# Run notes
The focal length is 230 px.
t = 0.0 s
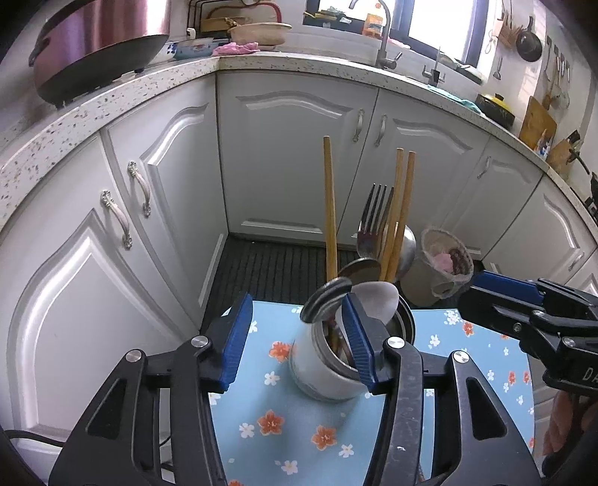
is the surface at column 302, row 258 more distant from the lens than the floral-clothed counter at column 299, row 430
yes

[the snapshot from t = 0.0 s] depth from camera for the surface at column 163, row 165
14.5in

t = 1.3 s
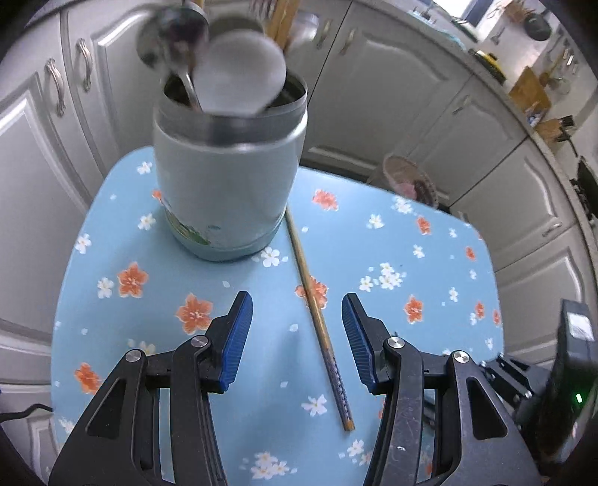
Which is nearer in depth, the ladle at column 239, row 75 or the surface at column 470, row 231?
the ladle at column 239, row 75

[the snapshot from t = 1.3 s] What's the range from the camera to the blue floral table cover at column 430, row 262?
10.0in

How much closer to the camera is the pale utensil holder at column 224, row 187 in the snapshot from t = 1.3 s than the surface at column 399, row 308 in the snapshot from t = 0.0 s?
2.5in

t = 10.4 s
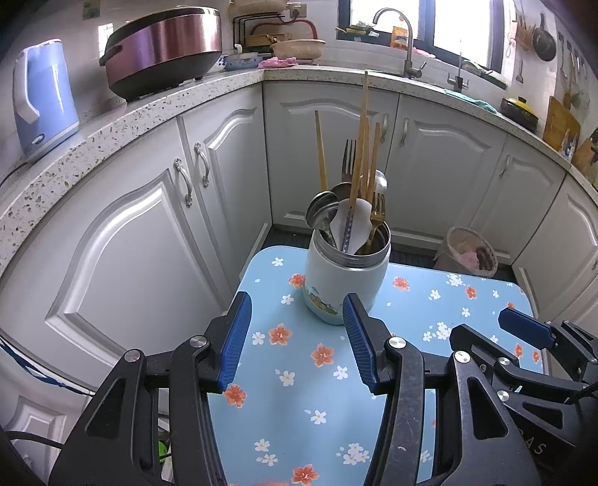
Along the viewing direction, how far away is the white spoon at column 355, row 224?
9.9in

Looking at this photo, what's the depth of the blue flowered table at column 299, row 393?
9.2in

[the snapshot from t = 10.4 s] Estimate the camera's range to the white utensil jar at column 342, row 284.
9.4in

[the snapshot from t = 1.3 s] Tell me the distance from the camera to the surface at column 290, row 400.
5.9in

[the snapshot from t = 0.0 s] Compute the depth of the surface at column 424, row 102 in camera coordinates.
19.7in

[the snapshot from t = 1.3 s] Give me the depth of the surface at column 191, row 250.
6.8in

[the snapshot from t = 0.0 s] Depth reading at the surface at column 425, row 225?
34.7in

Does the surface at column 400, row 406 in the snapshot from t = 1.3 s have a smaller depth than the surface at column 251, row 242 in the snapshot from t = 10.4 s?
yes

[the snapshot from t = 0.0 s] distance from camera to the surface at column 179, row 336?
20.3in

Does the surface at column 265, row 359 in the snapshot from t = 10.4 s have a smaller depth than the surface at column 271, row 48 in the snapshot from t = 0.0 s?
yes

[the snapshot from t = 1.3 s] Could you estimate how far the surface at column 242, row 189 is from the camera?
4.6in

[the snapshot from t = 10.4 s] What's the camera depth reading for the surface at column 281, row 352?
10.7in

